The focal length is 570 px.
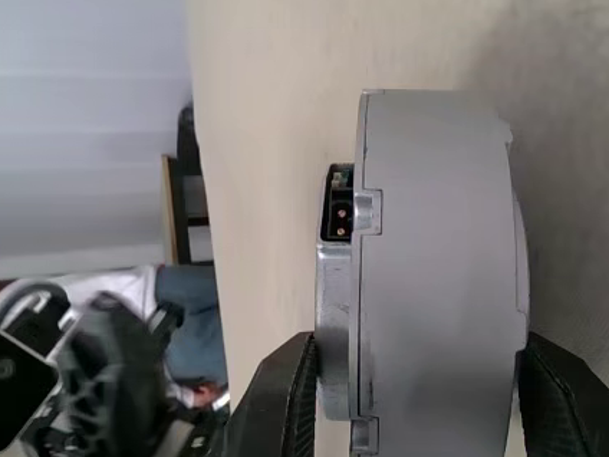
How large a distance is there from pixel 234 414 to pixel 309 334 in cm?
2.3

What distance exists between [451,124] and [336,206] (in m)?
0.02

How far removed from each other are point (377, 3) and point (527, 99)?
0.09 meters

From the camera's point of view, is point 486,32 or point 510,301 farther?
point 486,32

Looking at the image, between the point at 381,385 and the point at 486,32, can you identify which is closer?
the point at 381,385

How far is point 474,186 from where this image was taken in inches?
3.31

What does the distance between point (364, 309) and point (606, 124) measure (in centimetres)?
6.1

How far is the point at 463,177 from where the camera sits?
0.09 metres

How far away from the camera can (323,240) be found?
0.09 metres

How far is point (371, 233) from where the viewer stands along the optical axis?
0.273 feet

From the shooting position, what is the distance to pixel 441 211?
3.26 inches

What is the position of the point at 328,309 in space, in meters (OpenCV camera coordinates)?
(0.004, 0.013, 0.091)

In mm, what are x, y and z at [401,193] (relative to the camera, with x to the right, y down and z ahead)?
(15, -5, 85)

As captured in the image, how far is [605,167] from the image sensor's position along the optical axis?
0.10 meters

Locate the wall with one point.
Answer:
(38, 95)

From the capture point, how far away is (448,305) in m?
0.08

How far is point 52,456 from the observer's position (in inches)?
7.82

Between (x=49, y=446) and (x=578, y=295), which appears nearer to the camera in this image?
(x=578, y=295)
